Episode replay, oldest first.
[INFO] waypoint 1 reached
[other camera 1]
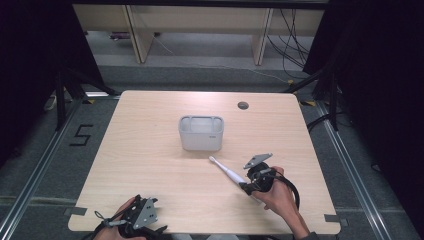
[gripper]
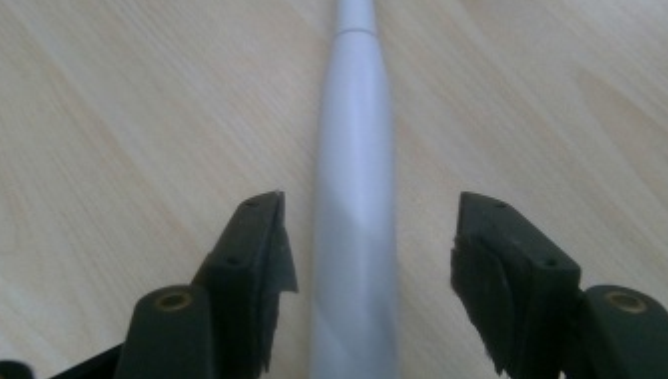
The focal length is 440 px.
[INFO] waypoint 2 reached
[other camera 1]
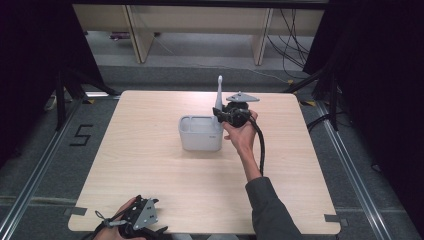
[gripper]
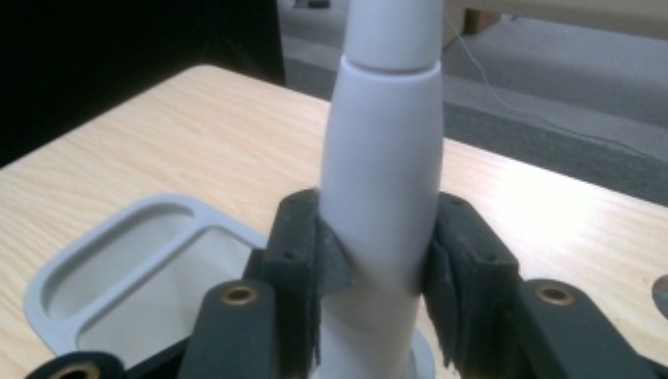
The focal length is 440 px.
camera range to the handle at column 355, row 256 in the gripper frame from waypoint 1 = 12.5cm
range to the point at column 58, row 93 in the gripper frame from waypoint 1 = 15.6cm
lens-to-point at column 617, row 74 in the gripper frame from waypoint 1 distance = 16.8cm
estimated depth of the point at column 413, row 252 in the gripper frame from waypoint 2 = 8.8cm
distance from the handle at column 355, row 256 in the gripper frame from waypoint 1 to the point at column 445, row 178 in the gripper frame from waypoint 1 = 5.1cm
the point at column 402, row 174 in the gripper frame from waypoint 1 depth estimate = 15.4cm
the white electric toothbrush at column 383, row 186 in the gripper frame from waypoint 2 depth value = 8.0cm
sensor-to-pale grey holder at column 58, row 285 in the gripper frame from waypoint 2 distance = 16.8cm
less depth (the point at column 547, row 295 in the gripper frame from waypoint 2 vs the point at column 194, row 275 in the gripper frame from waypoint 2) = The point at column 547, row 295 in the gripper frame from waypoint 2
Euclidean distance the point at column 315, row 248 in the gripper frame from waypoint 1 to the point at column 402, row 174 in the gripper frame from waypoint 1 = 4.2cm
